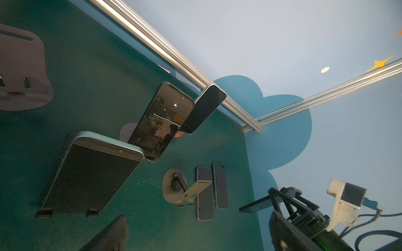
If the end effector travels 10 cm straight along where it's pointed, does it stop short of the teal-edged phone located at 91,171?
No.
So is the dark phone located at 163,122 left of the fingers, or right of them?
My answer: left.
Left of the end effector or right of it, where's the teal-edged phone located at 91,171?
From what I can see, left.
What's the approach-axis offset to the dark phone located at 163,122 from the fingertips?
Something like 0.170 m.
